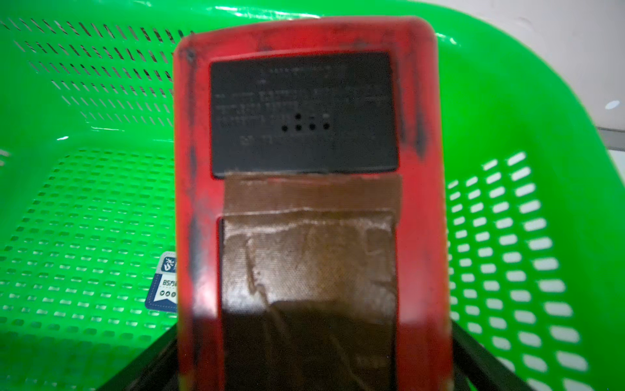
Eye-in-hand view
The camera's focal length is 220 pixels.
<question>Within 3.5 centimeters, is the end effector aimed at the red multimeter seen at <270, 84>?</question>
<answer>no</answer>
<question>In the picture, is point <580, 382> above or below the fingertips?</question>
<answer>Point <580, 382> appears below the fingertips in the picture.</answer>
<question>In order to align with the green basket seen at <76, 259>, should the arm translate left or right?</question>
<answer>Left for the green basket seen at <76, 259>.</answer>
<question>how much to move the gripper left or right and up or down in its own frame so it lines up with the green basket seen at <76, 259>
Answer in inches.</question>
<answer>It's 6.6 inches left and 0.8 inches down in the gripper's frame.</answer>
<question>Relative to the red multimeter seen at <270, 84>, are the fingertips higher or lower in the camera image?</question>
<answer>The fingertips are lower in the camera image.</answer>
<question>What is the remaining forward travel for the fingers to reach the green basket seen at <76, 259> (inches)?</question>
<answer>2.2 inches or so.</answer>
